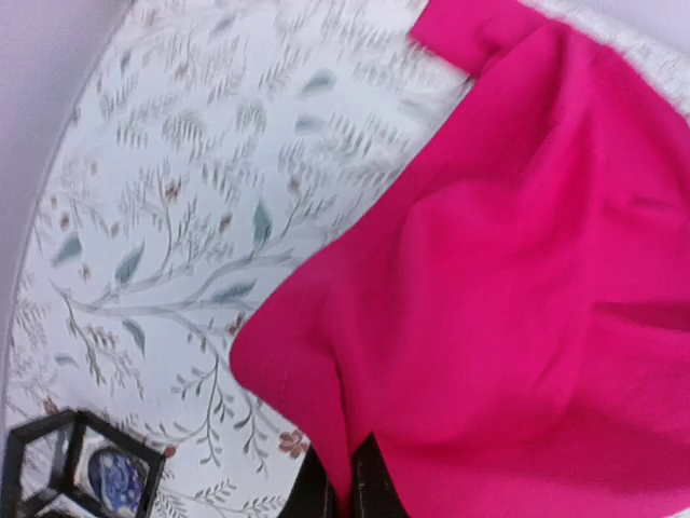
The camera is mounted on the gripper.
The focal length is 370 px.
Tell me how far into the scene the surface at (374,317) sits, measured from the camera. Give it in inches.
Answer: roughly 6.7 in
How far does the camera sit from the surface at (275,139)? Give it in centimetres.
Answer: roughly 24.4 cm
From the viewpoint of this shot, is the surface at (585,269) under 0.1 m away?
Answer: no
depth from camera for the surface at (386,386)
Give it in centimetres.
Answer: roughly 15.4 cm
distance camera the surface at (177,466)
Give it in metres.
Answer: roughly 0.185 m
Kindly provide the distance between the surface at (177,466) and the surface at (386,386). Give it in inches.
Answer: roughly 5.7 in
